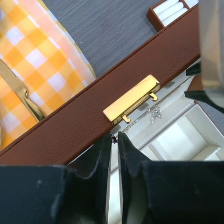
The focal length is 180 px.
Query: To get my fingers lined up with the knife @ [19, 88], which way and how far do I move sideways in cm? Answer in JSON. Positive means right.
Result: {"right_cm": -15.8}
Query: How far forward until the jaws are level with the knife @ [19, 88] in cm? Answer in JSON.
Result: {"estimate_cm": 14.3}
